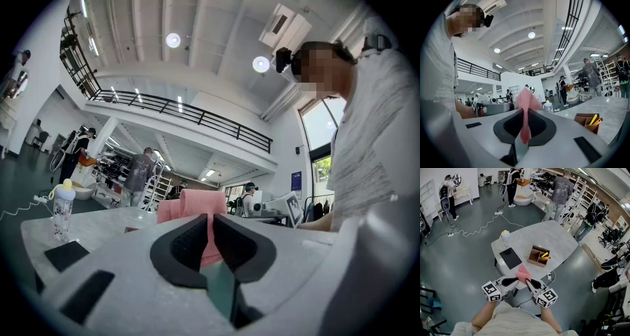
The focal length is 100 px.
What distance separates pixel <279, 159> from the camera? A rough figure will do. approximately 2.7 metres
Give me the range from the camera to pixel <214, 125>. A rough figure will do. approximately 2.9 metres
How far away does pixel <131, 213> sit from the point where this was shot? A rough figure will do. approximately 0.7 metres
Find the distance between pixel <191, 180> and the camera. A rough figure will do. approximately 5.9 metres
Looking at this photo, what's the depth of pixel <190, 185>? A rough figure will do. approximately 5.9 metres
I'd like to know how much farther pixel <200, 76> is than pixel <294, 145> from where the camera is. A rough figure will do. approximately 0.7 metres
